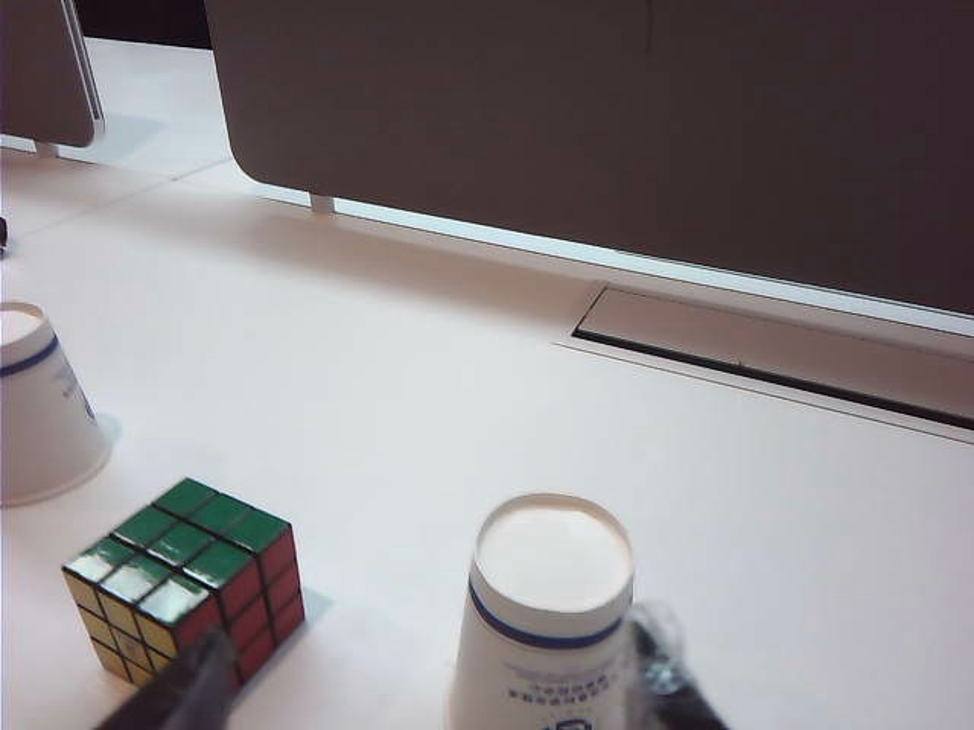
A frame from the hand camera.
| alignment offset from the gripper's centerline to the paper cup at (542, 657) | Right 2.2 cm, down 10.8 cm. |
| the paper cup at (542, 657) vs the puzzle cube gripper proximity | The paper cup. |
